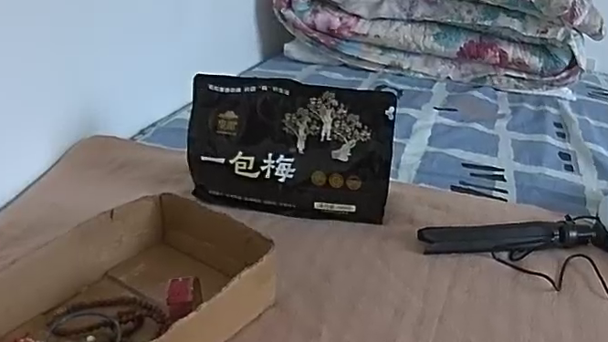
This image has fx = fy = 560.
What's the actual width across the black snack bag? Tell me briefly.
Around 14.9 centimetres across.

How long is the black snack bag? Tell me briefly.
Around 23.3 centimetres long.

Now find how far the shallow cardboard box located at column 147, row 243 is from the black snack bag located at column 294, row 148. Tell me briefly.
19.2 centimetres

